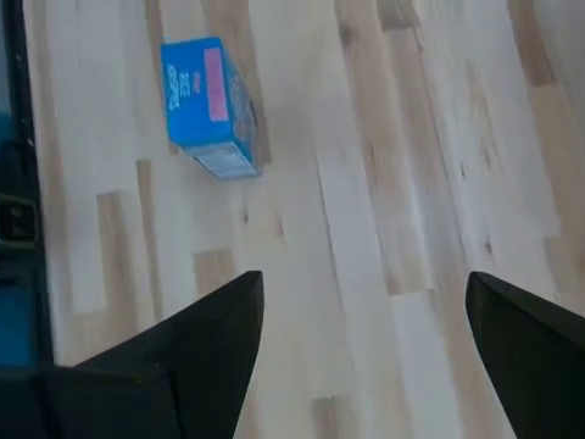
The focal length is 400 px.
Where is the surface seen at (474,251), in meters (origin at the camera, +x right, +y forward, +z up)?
(0.174, 0.359, -0.031)

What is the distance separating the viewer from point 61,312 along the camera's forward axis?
394mm

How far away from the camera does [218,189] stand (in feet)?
1.294

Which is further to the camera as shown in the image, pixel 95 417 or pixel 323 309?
pixel 323 309

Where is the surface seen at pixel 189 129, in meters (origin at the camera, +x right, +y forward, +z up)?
(-0.069, 0.275, 0.061)

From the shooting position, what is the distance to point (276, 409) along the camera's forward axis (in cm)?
36.0

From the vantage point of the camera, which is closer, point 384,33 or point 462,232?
point 462,232

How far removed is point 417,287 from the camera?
360 mm

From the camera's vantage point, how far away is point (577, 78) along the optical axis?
14.51 inches

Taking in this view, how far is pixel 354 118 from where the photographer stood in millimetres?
389

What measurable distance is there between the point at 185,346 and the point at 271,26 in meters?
0.410

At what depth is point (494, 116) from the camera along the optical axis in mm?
373

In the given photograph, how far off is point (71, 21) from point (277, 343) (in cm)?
39.5

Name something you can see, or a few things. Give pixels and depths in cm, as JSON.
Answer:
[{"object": "blue box", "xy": [210, 109], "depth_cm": 27.6}]

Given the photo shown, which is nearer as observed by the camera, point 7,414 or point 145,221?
point 7,414

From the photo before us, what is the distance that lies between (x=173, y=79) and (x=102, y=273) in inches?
8.37

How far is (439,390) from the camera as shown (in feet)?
1.134

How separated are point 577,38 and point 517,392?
1.452 feet
